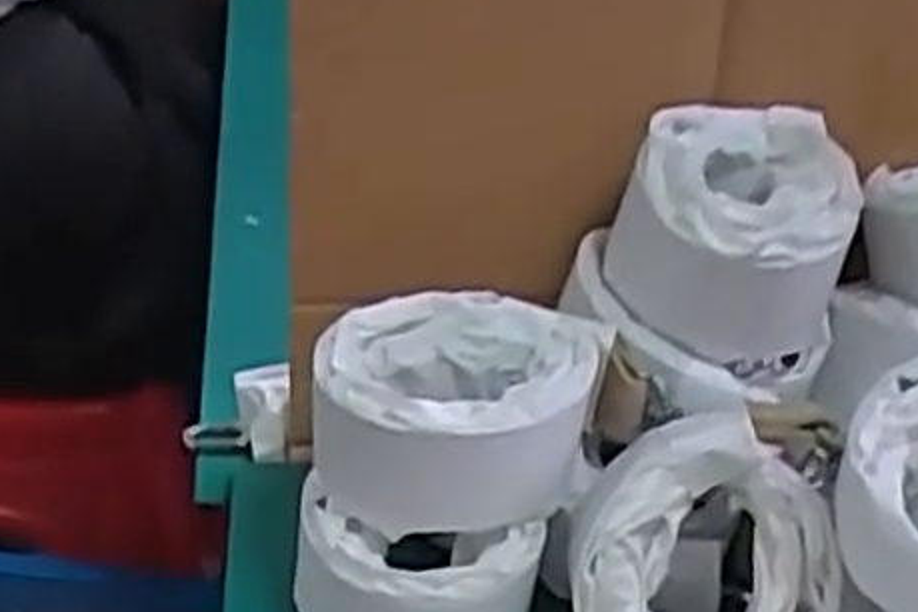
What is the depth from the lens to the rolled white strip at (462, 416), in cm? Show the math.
Edge pixels: (312, 412), (591, 412)
True size across the line of sight: about 9.8 cm
Size in the image = 591 - 312 = 279 px
Focal length: about 1430 px
Depth = focal length * true size / size in the image = 1430 * 9.8 / 279 = 50.2 cm
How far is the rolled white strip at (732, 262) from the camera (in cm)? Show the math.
Edge pixels: (813, 110), (738, 377)
True size across the line of sight: about 9.9 cm
Size in the image = sqrt((813 - 738)^2 + (377 - 110)^2) = 277 px
Depth = focal length * true size / size in the image = 1430 * 9.9 / 277 = 51.1 cm
